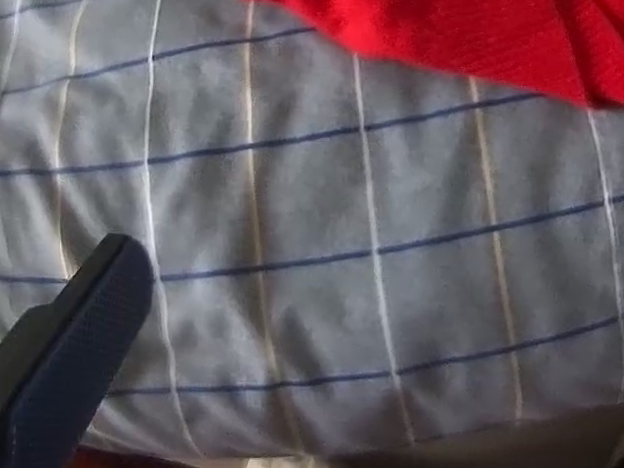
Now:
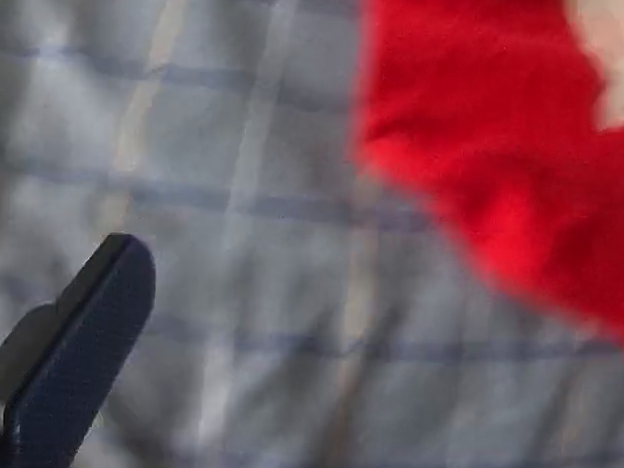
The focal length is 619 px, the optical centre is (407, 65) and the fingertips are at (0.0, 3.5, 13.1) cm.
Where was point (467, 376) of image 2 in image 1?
[364, 150]
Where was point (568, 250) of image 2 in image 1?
[406, 1]
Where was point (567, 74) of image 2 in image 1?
out of view
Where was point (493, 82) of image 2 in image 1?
out of view
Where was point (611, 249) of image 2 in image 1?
out of view
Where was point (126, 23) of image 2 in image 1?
out of view
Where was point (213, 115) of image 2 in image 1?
[130, 6]
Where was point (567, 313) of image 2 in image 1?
[451, 73]
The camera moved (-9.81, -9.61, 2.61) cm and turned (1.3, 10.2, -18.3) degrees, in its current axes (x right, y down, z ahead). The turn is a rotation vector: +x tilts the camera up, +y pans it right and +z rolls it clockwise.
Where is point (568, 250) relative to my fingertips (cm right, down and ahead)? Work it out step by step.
In image 1: (406, 1)
Lens distortion: large, but it mostly cancels out here
Without the rotation = (406, 1) rotated by (-1.3, -10.2, 18.3) degrees = (315, 0)
Disparity in x = 315 - 568 = -253 px
Pixels from centre = 315 - 407 = -92 px
Depth = (focal length * move right - pixels from centre * move ahead) / disparity = (619 * (-9.81) - (-92) * 2.61) / (-253) = (-6072.39 - (-240.12)) / (-253) = -5832.27 / (-253) = 23.1 cm
Right of the camera: about 6.3 cm
Down from the camera: about 7.3 cm
From the fingertips = (right, down, depth) - fingertips = (6.3, 7.3, 23.1) - (0.0, 3.5, 13.1) = (6.3, 3.8, 10.0) cm
Between the fingers? no
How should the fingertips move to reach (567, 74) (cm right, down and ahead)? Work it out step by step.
In image 1: out of view, so can't triangulate
Depth: about 29.2 cm
Right of the camera: about 7.7 cm
Down from the camera: about 0.4 cm
From the fingertips = (right, down, depth) - fingertips = (7.7, 0.4, 29.2) - (0.0, 3.5, 13.1) = (7.7, -3.1, 16.1) cm
Between the fingers? no
